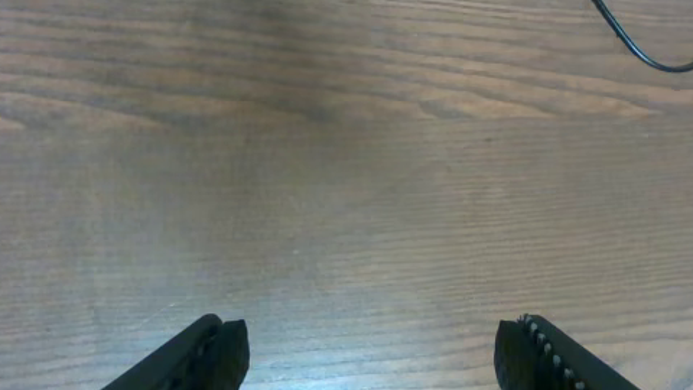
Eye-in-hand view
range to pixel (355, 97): 0.315 m
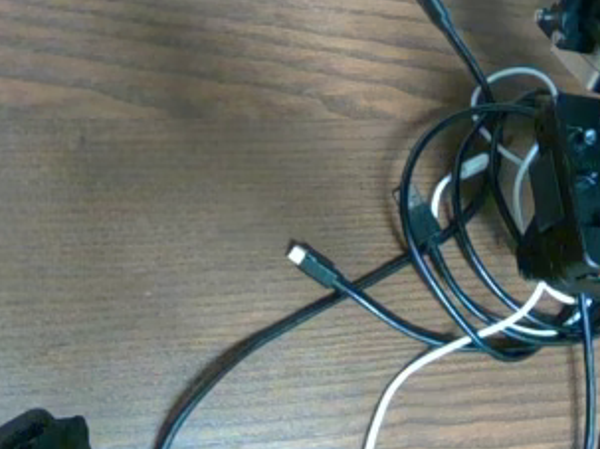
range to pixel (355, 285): 0.316 m
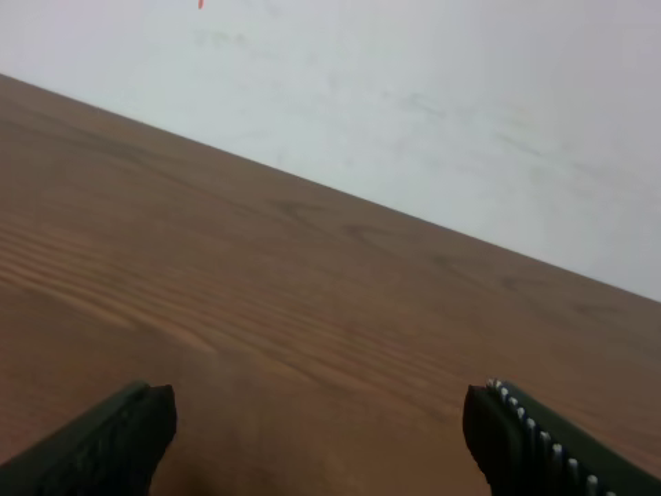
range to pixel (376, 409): 0.322 m
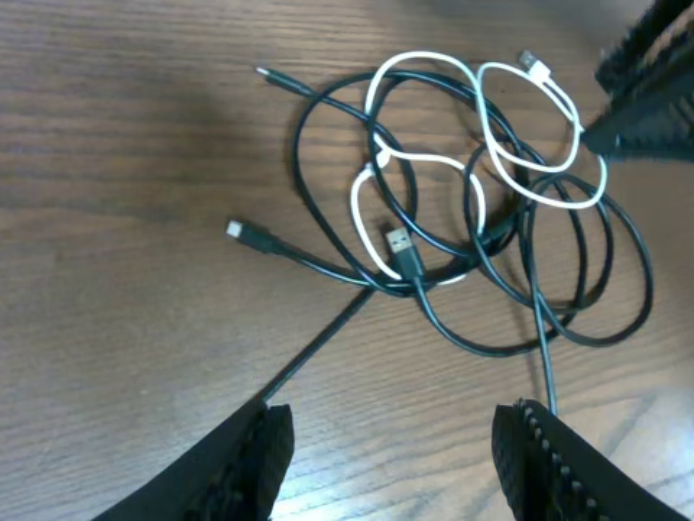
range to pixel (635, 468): 0.311 m
